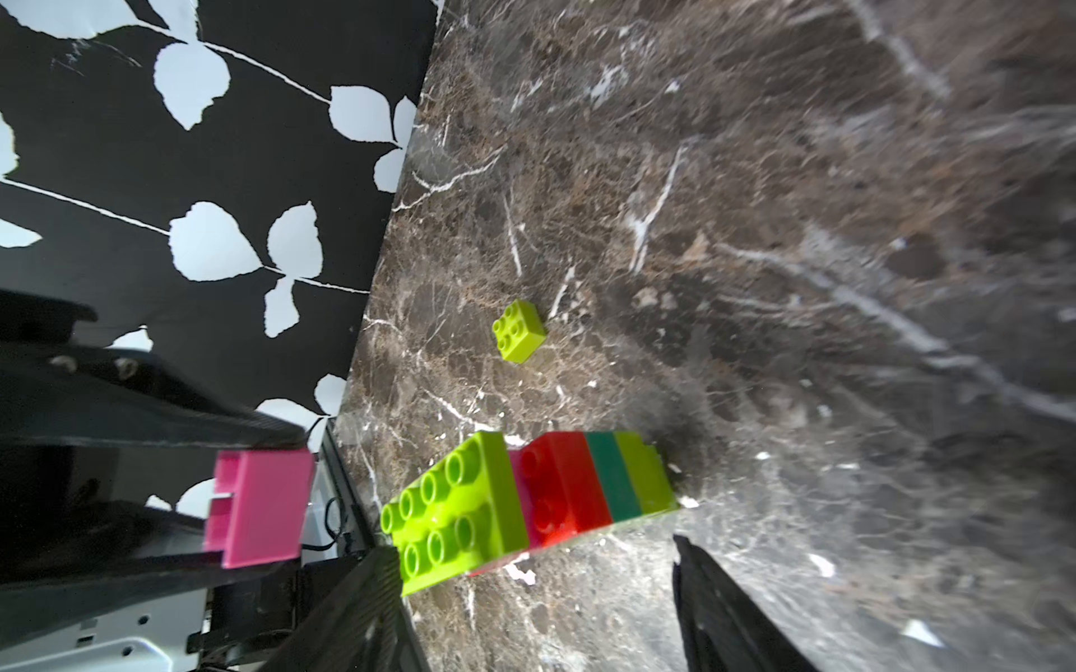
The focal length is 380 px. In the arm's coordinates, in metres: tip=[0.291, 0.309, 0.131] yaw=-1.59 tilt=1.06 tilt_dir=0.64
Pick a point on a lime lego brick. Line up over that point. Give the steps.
Lime lego brick: pixel (644, 465)
Spot straight below the gripper: (725, 522)
Gap right in the picture: about -0.021 m
Gap up in the picture: about 0.023 m
Picture right, in the arm's axes = (cos(yaw), sin(yaw)) = (cos(-1.59), sin(-1.59)) = (-0.019, -1.000)
Picture up, in the arm's axes = (-sin(yaw), cos(yaw)) = (1.000, -0.019)
Move = gap right * picture right + gap up * picture up = -0.021 * (-0.019, -1.000) + 0.023 * (1.000, -0.019) = (0.023, 0.021) m
Target = tip + move = (0.291, 0.309) + (0.023, 0.021) = (0.314, 0.330) m
Distance to move = sqrt(0.023^2 + 0.021^2) = 0.031 m
Lined up already (within 0.02 m)? 0.031 >= 0.02, so no
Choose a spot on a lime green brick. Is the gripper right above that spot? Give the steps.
Lime green brick: pixel (454, 523)
Spot straight below the gripper: (725, 522)
Gap right in the picture: about -0.029 m
Gap up in the picture: about 0.005 m
Picture right, in the arm's axes = (cos(yaw), sin(yaw)) = (cos(-1.59), sin(-1.59)) = (-0.019, -1.000)
Picture up, in the arm's axes = (-sin(yaw), cos(yaw)) = (1.000, -0.019)
Move = gap right * picture right + gap up * picture up = -0.029 * (-0.019, -1.000) + 0.005 * (1.000, -0.019) = (0.006, 0.029) m
Target = tip + move = (0.291, 0.309) + (0.006, 0.029) = (0.297, 0.338) m
Distance to move = sqrt(0.006^2 + 0.029^2) = 0.030 m
Lined up (within 0.02 m)? 0.030 >= 0.02, so no
